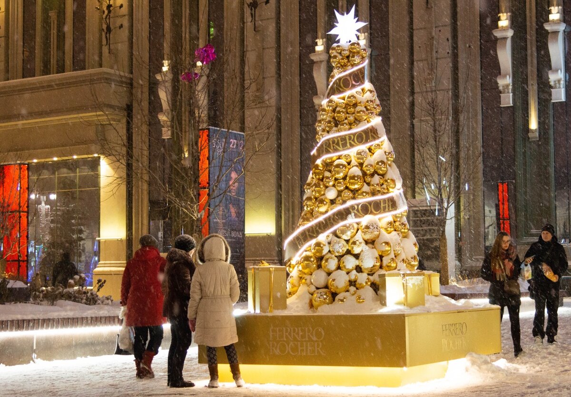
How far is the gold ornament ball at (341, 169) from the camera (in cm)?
956.2
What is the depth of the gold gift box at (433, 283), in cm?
975.8
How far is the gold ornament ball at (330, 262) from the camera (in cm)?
923.4
